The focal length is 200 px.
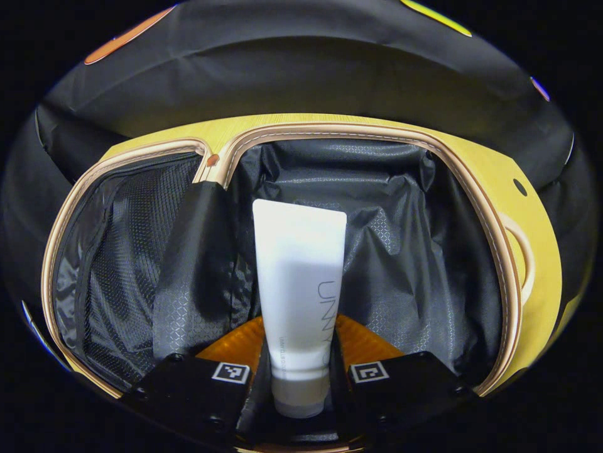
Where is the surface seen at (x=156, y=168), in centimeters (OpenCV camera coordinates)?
(-14.8, -6.7, 15.5)

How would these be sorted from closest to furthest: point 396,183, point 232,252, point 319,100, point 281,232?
point 281,232 → point 232,252 → point 396,183 → point 319,100

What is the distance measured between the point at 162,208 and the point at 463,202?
26.1 centimetres

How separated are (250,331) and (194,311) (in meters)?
0.039

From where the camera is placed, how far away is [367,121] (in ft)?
0.936

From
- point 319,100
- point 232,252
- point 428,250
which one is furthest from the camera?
point 319,100

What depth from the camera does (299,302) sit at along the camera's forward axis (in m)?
0.083

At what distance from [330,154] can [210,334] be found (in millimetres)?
187

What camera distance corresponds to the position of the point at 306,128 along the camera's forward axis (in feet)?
0.513

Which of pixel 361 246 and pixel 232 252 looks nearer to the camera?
pixel 232 252

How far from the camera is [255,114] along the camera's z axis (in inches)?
11.32

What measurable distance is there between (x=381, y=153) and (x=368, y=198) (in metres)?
0.054

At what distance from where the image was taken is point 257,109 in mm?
275

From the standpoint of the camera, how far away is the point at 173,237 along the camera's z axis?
0.326 feet

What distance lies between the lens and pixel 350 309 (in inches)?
5.64

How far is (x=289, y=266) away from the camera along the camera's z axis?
0.261 ft

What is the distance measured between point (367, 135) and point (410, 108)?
216 mm

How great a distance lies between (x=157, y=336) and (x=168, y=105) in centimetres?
38.0

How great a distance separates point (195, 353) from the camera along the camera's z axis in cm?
7.2

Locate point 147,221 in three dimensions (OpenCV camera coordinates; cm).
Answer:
(-13.1, -0.6, 13.2)

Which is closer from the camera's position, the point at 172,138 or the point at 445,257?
the point at 445,257

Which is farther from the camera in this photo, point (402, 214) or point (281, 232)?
point (402, 214)

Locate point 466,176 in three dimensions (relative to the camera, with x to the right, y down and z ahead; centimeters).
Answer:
(14.6, -5.1, 12.6)
